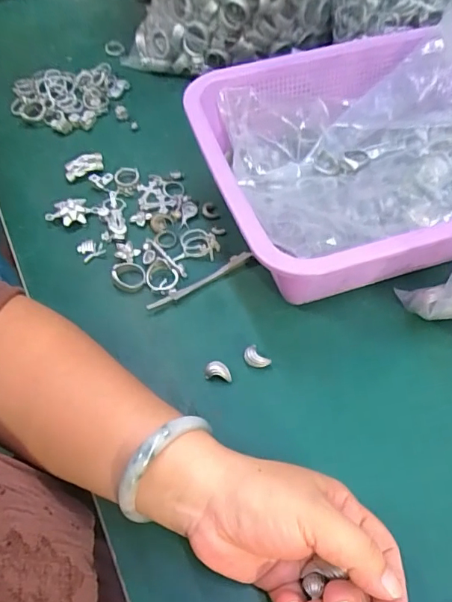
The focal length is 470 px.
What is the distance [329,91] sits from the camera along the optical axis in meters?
0.450

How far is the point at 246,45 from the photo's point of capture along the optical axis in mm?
520

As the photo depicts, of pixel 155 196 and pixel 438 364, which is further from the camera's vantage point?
pixel 155 196

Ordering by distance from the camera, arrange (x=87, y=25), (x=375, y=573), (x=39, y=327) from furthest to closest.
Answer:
(x=87, y=25)
(x=39, y=327)
(x=375, y=573)

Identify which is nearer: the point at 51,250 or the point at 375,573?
the point at 375,573

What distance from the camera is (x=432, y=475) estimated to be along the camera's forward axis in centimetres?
29.6

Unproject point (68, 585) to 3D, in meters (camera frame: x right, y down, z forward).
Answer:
(-0.074, 0.135, 0.204)

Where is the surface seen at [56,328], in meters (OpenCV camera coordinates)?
(-0.107, 0.020, 0.301)

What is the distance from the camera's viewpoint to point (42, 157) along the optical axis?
481 mm

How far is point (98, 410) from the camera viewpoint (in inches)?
10.25

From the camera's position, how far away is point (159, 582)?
25.8 centimetres

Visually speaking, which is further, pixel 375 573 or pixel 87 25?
pixel 87 25

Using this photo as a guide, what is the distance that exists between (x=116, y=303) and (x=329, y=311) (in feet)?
0.559

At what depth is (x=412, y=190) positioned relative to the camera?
1.256ft

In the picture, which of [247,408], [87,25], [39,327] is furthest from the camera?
[87,25]

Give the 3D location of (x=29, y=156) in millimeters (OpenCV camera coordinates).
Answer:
(-187, -132, 482)

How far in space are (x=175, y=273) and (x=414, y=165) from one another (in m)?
0.207

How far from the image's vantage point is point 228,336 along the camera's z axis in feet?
1.191

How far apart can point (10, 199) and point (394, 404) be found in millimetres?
373

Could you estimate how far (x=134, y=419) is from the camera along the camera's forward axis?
0.254 metres

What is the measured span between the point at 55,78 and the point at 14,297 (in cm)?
32.4

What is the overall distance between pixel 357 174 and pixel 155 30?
0.283 m

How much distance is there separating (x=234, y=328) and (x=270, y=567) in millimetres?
180
